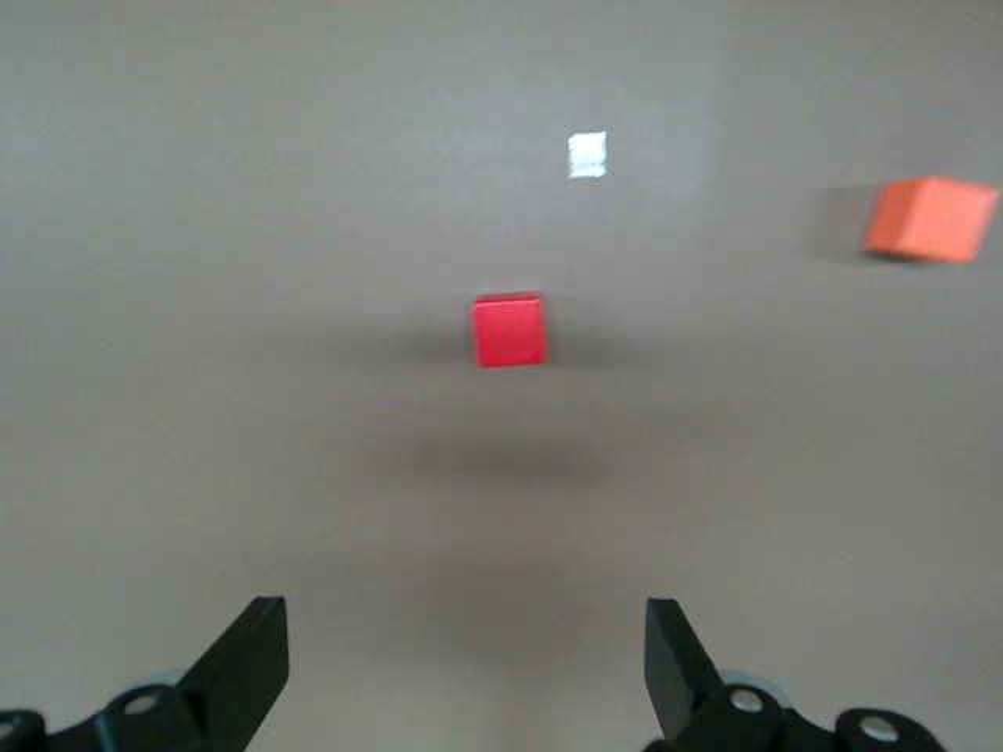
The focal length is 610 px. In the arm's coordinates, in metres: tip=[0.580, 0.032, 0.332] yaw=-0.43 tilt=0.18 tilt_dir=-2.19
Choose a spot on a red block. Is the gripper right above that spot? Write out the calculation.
Red block: pixel (510, 329)
Where the gripper would land: (504, 365)
Error right in the picture: about 0.004 m
Error up in the picture: about 0.026 m
Picture right, in the arm's axes = (cos(yaw), sin(yaw)) = (cos(-0.43), sin(-0.43)) = (0.909, -0.417)
Picture up, in the arm's axes = (-sin(yaw), cos(yaw)) = (0.417, 0.909)
Move = error right * picture right + error up * picture up = 0.004 * (0.909, -0.417) + 0.026 * (0.417, 0.909) = (0.014, 0.022) m
Target = tip + move = (0.580, 0.032) + (0.014, 0.022) = (0.594, 0.054) m
Length of the move = sqrt(0.014^2 + 0.022^2) = 0.026 m
Lined up (within 0.02 m)? 0.026 >= 0.02, so no
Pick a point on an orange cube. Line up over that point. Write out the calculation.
Orange cube: pixel (928, 218)
Where the gripper would land: (504, 365)
Error right in the picture: about 0.288 m
Error up in the picture: about 0.100 m
Picture right, in the arm's axes = (cos(yaw), sin(yaw)) = (cos(-0.43), sin(-0.43)) = (0.909, -0.417)
Picture up, in the arm's axes = (-sin(yaw), cos(yaw)) = (0.417, 0.909)
Move = error right * picture right + error up * picture up = 0.288 * (0.909, -0.417) + 0.100 * (0.417, 0.909) = (0.303, -0.029) m
Target = tip + move = (0.580, 0.032) + (0.303, -0.029) = (0.883, 0.003) m
Length of the move = sqrt(0.303^2 + (-0.029)^2) = 0.304 m
Already lined up (within 0.02 m)? 0.304 >= 0.02, so no
